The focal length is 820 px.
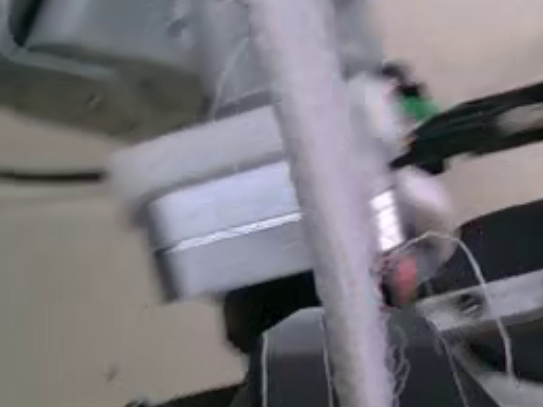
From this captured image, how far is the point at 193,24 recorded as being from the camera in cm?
22.0

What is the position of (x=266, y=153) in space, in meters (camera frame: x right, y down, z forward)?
(-0.001, -0.009, 0.146)

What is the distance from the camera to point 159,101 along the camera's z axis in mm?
231

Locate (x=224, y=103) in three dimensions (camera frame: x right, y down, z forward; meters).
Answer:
(-0.012, -0.025, 0.210)

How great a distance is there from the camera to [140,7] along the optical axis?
22.5cm

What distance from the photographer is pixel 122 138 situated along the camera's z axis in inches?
9.80

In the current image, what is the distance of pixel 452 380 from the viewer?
72 millimetres

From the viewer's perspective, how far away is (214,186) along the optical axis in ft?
0.47

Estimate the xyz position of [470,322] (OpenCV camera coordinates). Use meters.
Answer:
(0.055, 0.033, 0.224)

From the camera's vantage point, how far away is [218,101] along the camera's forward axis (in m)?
0.21

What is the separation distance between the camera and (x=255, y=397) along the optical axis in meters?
0.07

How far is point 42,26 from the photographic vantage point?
0.748 ft
